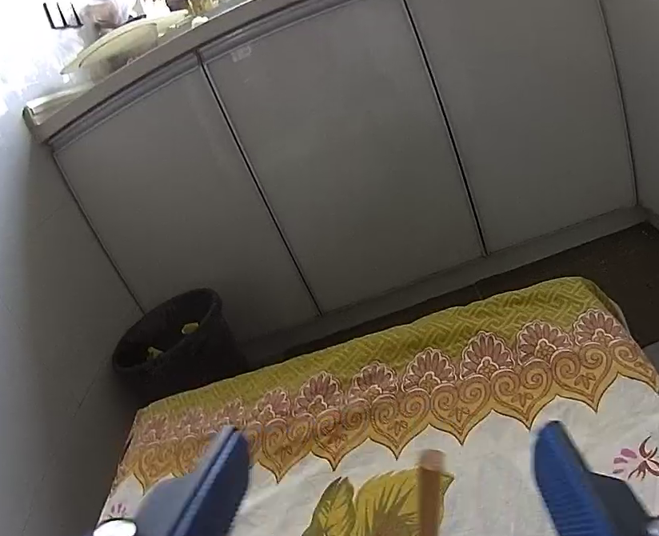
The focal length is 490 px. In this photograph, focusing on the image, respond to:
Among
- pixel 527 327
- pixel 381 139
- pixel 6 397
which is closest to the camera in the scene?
pixel 527 327

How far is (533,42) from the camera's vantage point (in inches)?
34.12

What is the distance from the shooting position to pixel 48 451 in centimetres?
68.8

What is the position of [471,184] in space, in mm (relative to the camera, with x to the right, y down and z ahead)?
(299, -182, 1013)

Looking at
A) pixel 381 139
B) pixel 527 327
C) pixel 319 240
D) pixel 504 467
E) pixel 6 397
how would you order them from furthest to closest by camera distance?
1. pixel 319 240
2. pixel 381 139
3. pixel 6 397
4. pixel 527 327
5. pixel 504 467

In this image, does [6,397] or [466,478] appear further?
[6,397]

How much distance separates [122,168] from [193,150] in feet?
0.553

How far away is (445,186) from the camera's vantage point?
3.336 ft

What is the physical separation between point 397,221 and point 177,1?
1015 mm

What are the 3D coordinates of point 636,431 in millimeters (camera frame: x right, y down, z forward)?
(247, 131, 328)

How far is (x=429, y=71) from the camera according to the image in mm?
906

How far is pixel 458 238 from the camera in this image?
1072 mm

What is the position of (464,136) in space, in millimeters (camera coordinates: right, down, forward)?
(271, -275, 965)

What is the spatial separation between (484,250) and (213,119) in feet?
2.159

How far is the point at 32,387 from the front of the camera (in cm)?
71.7

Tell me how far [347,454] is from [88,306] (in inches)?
29.26

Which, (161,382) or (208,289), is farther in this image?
(208,289)

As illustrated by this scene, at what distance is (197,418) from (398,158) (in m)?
0.650

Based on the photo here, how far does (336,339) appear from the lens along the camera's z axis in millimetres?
1151

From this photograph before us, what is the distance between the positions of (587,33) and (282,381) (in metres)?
0.903

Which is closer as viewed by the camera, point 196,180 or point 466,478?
point 466,478

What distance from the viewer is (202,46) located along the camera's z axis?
2.897ft

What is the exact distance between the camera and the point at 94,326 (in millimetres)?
951
